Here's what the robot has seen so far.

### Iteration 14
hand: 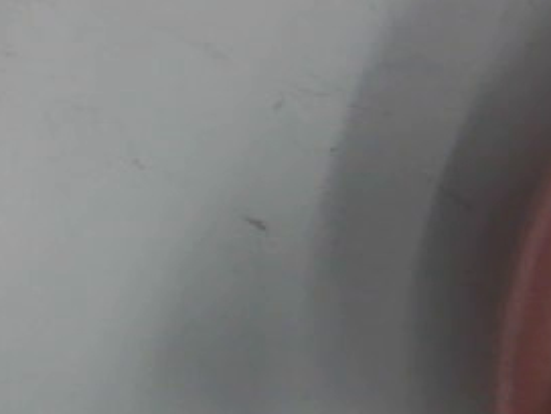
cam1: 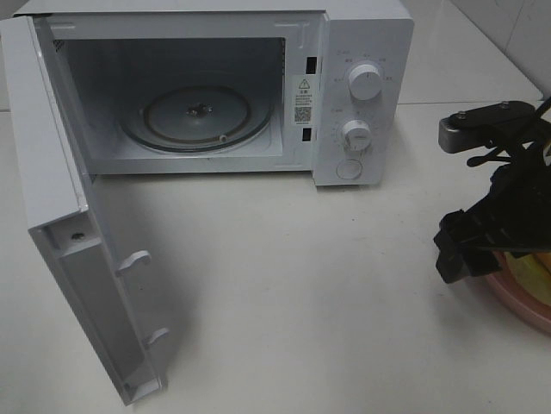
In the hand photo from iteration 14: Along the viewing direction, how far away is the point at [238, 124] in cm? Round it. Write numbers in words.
twenty-two centimetres

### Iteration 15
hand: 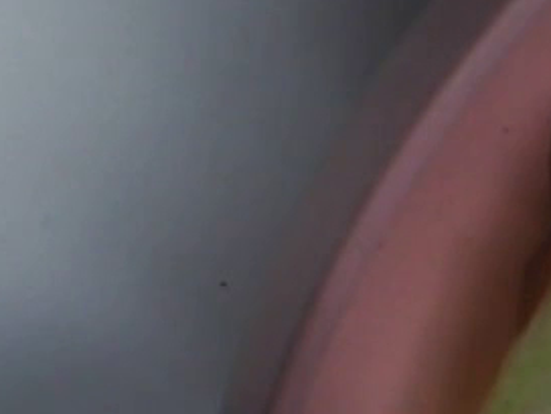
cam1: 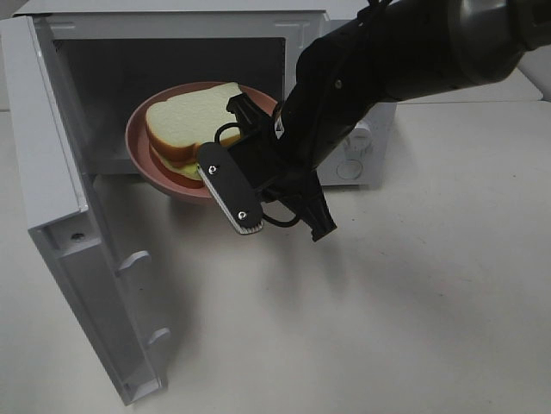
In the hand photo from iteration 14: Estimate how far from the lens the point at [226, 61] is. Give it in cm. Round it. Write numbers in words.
twenty-two centimetres

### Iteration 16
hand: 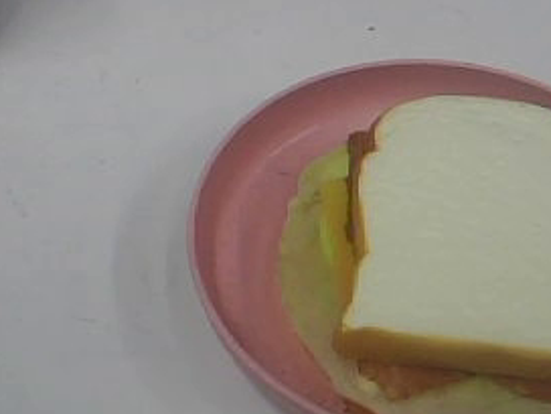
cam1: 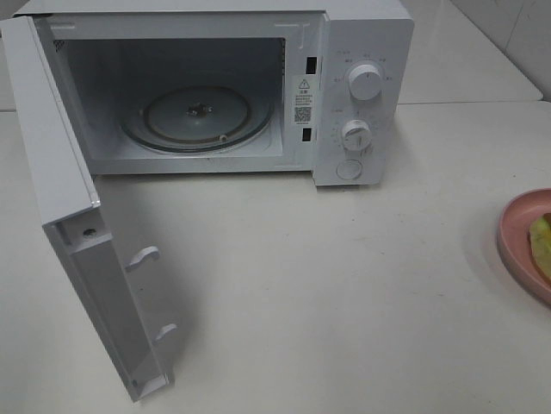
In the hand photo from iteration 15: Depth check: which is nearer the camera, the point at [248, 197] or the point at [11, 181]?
the point at [11, 181]
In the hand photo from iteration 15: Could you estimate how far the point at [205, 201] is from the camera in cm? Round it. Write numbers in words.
twenty-two centimetres
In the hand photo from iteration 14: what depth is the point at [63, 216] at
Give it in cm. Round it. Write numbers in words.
twenty-two centimetres
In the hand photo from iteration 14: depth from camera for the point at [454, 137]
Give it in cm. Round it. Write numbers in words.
twenty-two centimetres
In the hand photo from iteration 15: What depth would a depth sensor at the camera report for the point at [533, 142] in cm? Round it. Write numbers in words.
eleven centimetres
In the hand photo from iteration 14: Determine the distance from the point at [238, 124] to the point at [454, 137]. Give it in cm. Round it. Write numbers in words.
five centimetres
